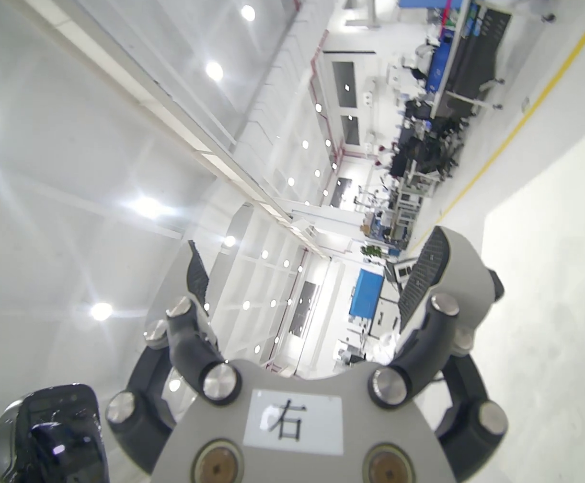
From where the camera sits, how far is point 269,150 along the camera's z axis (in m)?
4.875

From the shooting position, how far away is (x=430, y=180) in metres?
4.874

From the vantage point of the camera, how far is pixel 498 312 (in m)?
0.475

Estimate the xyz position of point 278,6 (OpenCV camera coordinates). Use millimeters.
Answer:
(-285, -4869, 4202)

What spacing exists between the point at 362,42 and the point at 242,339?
8235 mm

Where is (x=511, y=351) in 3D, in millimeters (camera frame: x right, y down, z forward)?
(408, 205, 404)

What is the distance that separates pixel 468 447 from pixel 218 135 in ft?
15.081

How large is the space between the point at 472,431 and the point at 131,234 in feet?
13.271

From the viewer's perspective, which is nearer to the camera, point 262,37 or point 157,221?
point 157,221

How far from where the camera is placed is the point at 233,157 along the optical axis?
4.145 meters

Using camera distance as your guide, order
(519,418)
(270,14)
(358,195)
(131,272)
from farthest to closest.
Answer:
(358,195) > (270,14) > (131,272) > (519,418)

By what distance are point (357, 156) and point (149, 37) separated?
21.950ft

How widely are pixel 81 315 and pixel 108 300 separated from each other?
0.367 m

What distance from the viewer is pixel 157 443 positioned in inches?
2.71

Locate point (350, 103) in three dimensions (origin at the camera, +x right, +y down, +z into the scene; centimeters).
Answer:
(181.7, -422.0, 663.0)

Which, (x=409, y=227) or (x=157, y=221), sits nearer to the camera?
(x=157, y=221)

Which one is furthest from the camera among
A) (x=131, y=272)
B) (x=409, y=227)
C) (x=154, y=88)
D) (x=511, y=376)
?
(x=409, y=227)

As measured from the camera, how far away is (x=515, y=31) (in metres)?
2.144

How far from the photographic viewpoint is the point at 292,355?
25.599ft

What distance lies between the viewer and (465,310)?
0.085m

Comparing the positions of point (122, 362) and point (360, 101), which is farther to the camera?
point (360, 101)

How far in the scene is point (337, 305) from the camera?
7411 millimetres

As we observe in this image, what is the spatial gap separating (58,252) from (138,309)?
155.4 centimetres
